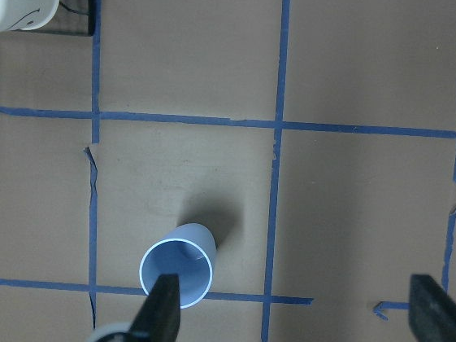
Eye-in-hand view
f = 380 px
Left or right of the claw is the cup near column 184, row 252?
left
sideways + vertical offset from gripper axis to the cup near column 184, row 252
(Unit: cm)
12.0 centimeters left; 12.3 centimeters down
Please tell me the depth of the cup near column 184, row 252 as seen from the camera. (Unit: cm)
approximately 51.0 centimeters
